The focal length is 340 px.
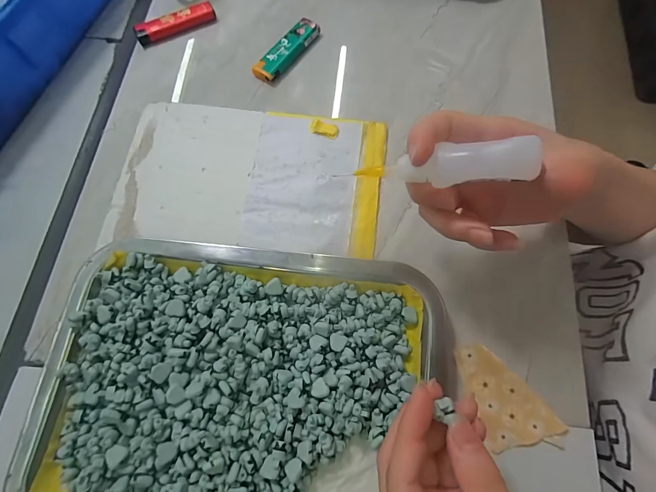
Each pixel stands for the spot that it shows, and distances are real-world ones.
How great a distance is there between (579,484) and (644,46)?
1.69 meters

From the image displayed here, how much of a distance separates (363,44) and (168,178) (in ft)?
0.75

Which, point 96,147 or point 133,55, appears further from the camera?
point 133,55

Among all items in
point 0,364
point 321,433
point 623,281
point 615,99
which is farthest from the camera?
point 615,99

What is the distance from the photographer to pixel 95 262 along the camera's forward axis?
0.25m

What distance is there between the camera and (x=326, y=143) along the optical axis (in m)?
0.30

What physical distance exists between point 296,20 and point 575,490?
0.56 m

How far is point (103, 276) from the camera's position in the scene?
244 millimetres

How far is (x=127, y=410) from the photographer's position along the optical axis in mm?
215

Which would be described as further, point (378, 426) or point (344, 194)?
point (344, 194)

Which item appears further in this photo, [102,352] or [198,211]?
[198,211]

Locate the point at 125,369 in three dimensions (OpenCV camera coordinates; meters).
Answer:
(-0.129, 0.079, 0.219)

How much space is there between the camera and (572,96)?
6.367 ft

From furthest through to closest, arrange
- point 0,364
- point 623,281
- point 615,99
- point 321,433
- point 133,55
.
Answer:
1. point 615,99
2. point 133,55
3. point 623,281
4. point 0,364
5. point 321,433

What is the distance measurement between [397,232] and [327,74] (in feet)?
0.58

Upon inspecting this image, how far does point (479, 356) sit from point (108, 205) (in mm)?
310

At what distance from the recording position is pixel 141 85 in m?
0.33

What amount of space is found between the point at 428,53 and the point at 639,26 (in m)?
1.64

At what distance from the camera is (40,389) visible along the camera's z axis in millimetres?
222

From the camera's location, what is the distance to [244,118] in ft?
1.01

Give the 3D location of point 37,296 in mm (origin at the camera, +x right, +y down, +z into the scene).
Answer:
(-224, 39, 264)

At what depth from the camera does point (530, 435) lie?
0.750ft

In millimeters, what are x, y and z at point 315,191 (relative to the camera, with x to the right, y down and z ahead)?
(-10, -45, 282)
